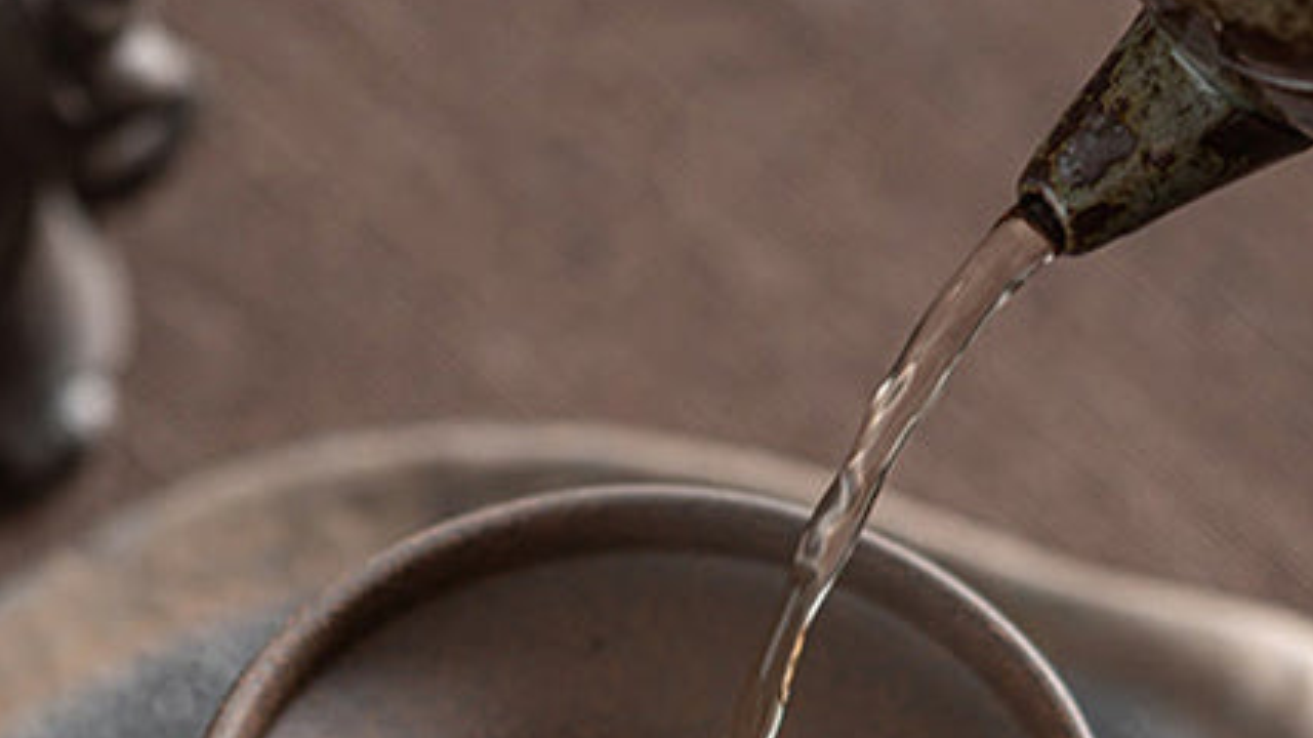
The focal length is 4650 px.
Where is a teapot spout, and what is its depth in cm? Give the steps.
Position in the image: (1145, 146)
Edge pixels: (1019, 207), (1249, 93)
Span in pixels = sqrt((1249 - 1019)^2 + (207 - 93)^2) = 257 px
True span ≈ 2.2 cm
Distance = focal length * true span / span in pixels = 4650 * 2.2 / 257 = 39.8 cm
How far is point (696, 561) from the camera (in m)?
0.45
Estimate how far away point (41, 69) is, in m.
0.59
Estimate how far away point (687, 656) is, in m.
0.45
